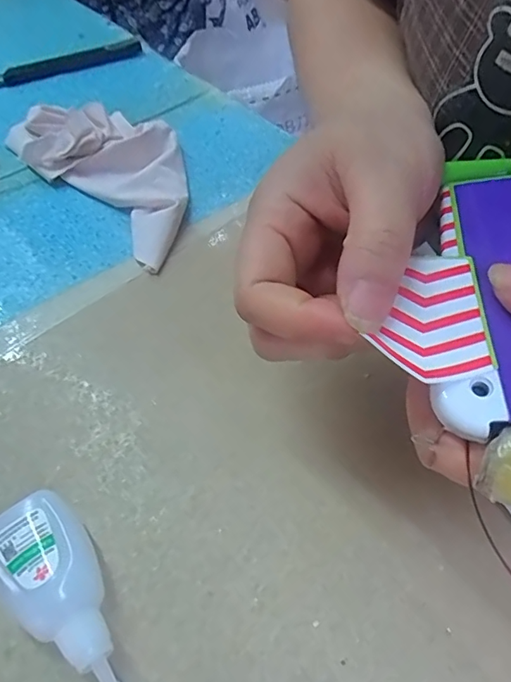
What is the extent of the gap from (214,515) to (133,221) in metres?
0.200

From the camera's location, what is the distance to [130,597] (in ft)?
0.630

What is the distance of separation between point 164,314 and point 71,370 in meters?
0.057

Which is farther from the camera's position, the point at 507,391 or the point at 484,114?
the point at 484,114

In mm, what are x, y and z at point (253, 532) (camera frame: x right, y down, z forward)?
(-1, 81, 205)

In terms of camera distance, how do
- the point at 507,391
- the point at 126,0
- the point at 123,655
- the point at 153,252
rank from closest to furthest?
the point at 507,391 → the point at 123,655 → the point at 153,252 → the point at 126,0

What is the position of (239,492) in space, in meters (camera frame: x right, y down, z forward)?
(-0.007, 0.067, 0.214)

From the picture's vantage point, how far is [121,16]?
2.103 feet

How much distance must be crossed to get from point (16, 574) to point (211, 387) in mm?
114

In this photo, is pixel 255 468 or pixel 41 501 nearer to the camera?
pixel 41 501

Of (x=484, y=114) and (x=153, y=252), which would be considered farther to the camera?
(x=153, y=252)

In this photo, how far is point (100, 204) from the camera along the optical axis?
33.6cm

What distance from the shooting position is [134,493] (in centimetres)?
21.7

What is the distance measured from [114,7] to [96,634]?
2.325 feet

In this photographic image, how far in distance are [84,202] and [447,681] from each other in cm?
33.1

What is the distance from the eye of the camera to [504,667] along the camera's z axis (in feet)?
0.571

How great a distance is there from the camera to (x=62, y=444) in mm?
232

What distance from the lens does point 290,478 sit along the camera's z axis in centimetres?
21.8

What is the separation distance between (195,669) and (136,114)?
1.265ft

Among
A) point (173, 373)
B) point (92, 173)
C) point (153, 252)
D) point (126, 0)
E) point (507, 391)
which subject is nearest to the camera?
point (507, 391)

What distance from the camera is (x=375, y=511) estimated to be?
0.692 feet

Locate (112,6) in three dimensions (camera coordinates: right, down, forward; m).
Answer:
(-0.176, -0.414, 0.633)

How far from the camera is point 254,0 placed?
1.293 m
